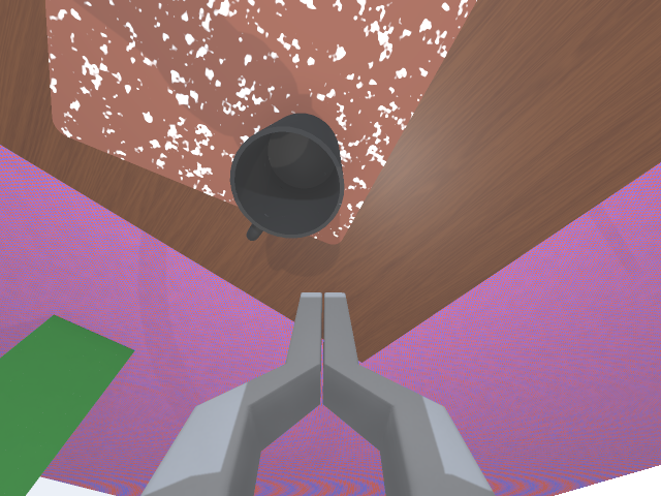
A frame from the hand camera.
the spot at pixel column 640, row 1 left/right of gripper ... right
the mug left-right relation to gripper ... left
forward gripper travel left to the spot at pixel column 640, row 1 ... 21.3 cm
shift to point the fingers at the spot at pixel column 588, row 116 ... right: 25.7 cm, up: 4.8 cm
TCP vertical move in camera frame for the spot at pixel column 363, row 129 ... up
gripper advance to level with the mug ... 21.0 cm
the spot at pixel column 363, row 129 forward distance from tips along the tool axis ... 21.4 cm
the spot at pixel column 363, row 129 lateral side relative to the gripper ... right
